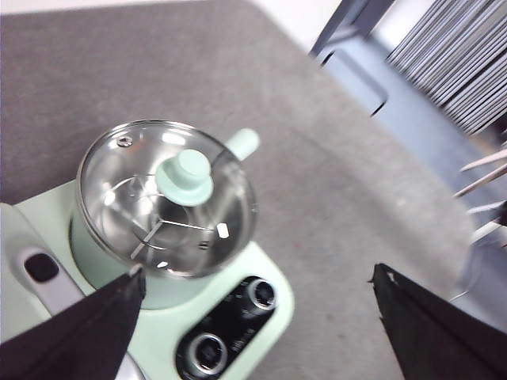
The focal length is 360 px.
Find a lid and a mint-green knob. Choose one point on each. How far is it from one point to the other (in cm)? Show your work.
Lid: pixel (157, 182), depth ≈ 28.9 cm
Mint-green knob: pixel (184, 180), depth ≈ 28.4 cm
Difference across the image ≈ 2.3 cm
Depth difference = 28.9 - 28.4 = 0.5 cm
Straight-line distance = sqrt(difference across the image^2 + depth difference^2) = sqrt(2.3^2 + 0.5^2) = 2.4 cm
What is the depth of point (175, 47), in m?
0.659
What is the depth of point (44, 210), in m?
0.342
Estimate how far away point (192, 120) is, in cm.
57.6
